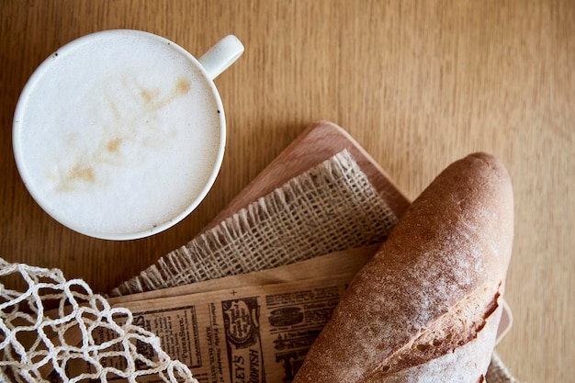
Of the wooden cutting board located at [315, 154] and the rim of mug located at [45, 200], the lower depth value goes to the rim of mug.
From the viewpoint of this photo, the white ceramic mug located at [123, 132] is 17 in away.
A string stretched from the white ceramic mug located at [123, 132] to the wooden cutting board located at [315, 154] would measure 5 in.
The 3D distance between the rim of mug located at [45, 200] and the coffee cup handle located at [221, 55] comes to 4 in.
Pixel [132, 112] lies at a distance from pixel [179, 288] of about 4 in.
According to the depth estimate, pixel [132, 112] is 17 in from the camera.
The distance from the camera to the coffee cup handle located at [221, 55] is 17 in.
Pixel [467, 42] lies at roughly 21 in from the camera.
